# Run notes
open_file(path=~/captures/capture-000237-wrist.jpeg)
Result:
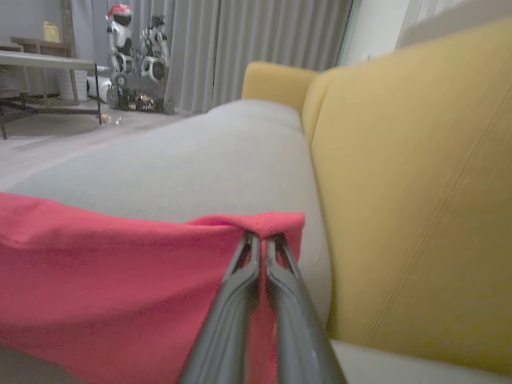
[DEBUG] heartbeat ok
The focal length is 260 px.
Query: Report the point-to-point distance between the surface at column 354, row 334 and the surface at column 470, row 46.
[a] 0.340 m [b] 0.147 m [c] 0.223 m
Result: a
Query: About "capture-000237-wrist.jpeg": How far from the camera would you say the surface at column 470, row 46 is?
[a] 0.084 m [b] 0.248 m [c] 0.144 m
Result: b
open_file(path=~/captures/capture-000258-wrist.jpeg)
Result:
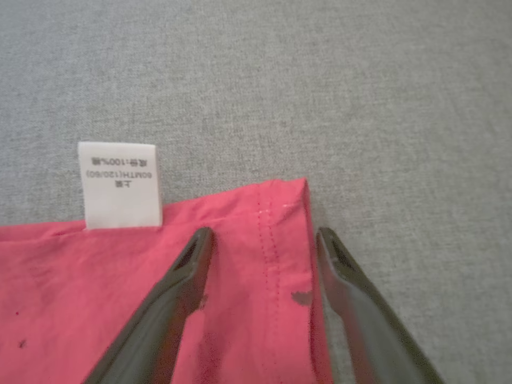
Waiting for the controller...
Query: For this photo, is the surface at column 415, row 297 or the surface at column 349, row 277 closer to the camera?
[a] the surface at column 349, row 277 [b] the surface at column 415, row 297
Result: a
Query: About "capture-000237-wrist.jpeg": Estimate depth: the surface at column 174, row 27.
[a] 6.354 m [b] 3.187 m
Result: b
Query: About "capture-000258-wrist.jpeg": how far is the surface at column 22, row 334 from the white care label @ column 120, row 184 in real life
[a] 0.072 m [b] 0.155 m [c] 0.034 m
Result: a
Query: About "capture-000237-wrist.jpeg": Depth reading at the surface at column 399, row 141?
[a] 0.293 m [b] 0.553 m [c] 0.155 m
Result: a
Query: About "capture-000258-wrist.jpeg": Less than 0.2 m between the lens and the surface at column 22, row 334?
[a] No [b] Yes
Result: b
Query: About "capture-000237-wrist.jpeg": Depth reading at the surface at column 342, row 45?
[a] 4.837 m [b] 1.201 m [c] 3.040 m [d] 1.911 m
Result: c
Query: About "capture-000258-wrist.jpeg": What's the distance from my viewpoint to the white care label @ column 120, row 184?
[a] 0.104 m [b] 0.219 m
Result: a
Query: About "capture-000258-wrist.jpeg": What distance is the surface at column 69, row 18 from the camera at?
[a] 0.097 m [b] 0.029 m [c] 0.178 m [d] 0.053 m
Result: c
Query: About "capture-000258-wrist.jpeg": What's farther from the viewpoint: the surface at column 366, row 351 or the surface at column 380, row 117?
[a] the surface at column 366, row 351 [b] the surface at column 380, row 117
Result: b
